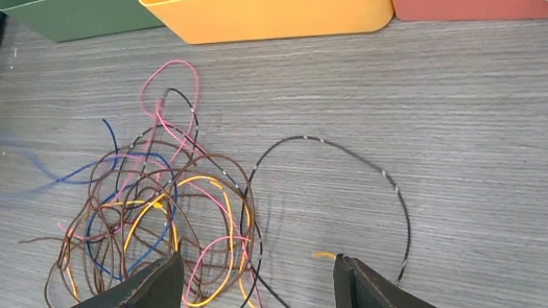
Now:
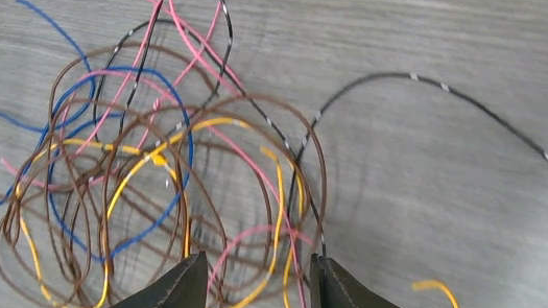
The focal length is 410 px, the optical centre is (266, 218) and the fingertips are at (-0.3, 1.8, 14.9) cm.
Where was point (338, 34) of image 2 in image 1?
[262, 120]
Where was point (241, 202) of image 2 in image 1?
[212, 228]
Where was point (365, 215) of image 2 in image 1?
[288, 223]
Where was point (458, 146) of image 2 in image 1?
[336, 172]
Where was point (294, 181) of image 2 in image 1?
[243, 209]
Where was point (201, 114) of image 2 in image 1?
[184, 174]
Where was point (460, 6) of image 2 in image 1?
[327, 96]
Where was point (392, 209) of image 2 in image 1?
[304, 217]
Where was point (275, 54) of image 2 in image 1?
[227, 136]
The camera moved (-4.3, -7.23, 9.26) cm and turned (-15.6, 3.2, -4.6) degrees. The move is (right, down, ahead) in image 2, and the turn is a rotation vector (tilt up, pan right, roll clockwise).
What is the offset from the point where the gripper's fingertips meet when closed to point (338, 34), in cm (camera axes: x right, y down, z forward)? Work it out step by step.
Same point in image 1: (262, 120)
Lens distortion: small
With the camera's turn undone = (262, 120) rotated by (15.6, -3.2, 4.6) degrees = (251, -11)
Disparity in x = 251 - 338 = -87 px
Pixels from centre = 251 - 266 = -15 px
Depth = (focal length * move right - pixels from centre * move ahead) / disparity = (410 * (-4.3) - (-15) * 9.26) / (-87) = (-1763 - (-138.9)) / (-87) = -1624.1 / (-87) = 18.7 cm
Right of the camera = (x - centre x) * depth / focal length = (338 - 266) * 18.7 / 410 = 3.3 cm
Down from the camera = (y - centre y) * depth / focal length = (34 - 218) * 18.7 / 410 = -8.4 cm
Offset = (right, down, depth) - fingertips = (3.3, -8.4, 18.7) - (-0.3, 1.8, 14.9) = (3.6, -10.2, 3.8) cm
Would closing now pinch that exact spot? no
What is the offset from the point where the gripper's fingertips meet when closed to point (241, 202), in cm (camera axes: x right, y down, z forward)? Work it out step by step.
Same point in image 1: (212, 228)
Lens distortion: small
With the camera's turn undone = (212, 228) rotated by (15.6, -3.2, 4.6) degrees = (190, 108)
Disparity in y = 108 - 202 = -94 px
Pixels from centre = 108 - 218 = -110 px
Depth = (focal length * move down - pixels from centre * move ahead) / disparity = (410 * (-7.23) - (-110) * 9.26) / (-94) = (-2964.3 - (-1018.6)) / (-94) = -1945.7 / (-94) = 20.7 cm
Right of the camera = (x - centre x) * depth / focal length = (241 - 266) * 20.7 / 410 = -1.3 cm
Down from the camera = (y - centre y) * depth / focal length = (202 - 218) * 20.7 / 410 = -0.8 cm
Offset = (right, down, depth) - fingertips = (-1.3, -0.8, 20.7) - (-0.3, 1.8, 14.9) = (-1.0, -2.6, 5.8) cm
Would closing now pinch that exact spot? no
